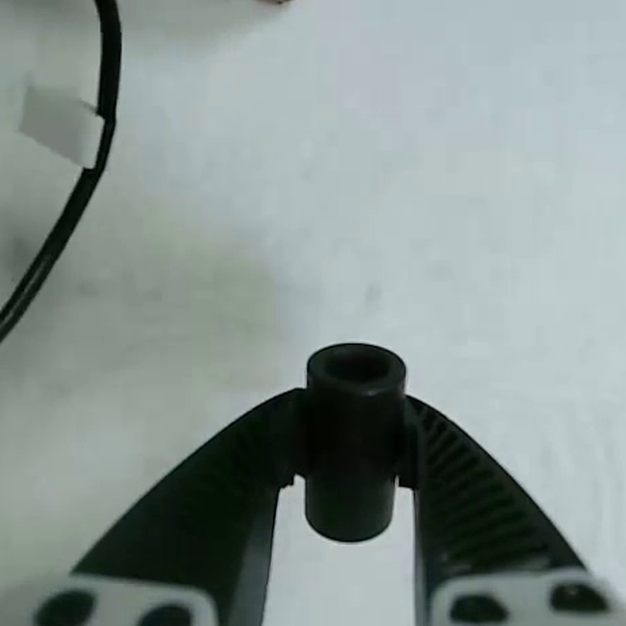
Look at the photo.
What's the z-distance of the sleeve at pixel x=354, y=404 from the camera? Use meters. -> 0.115
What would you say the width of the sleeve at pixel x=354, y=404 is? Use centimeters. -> 2.1
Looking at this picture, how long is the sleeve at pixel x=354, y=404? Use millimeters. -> 42
